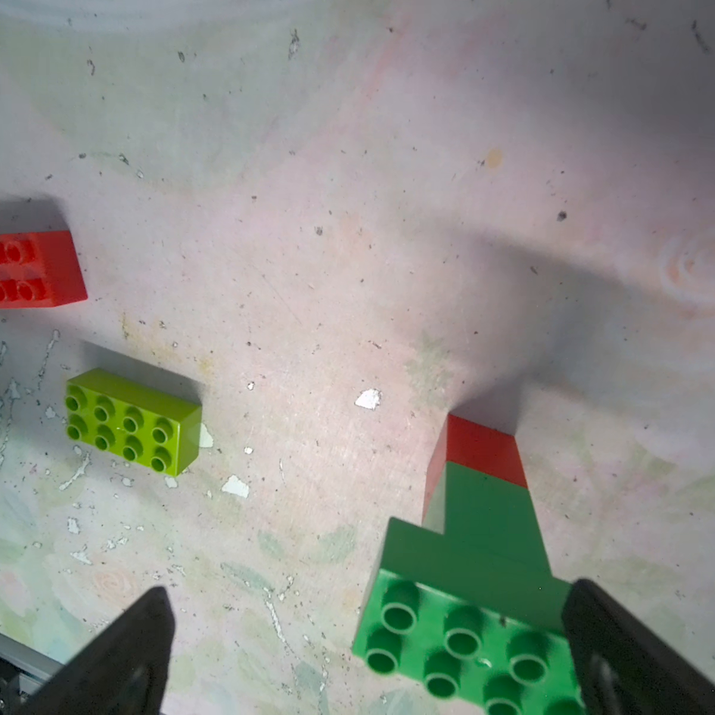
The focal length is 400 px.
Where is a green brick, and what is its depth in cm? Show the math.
Position in the image: (138, 423)
Endpoints: (66, 397), (198, 446)
Span in the image = sqrt((198 - 66)^2 + (446 - 397)^2) = 141 px
Actual span: about 7.0 cm
Distance from the camera = focal length * actual span / span in the image = 400 * 7.0 / 141 = 19.9 cm
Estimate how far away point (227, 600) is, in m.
0.26
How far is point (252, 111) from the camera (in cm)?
16.5
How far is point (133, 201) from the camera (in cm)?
18.8
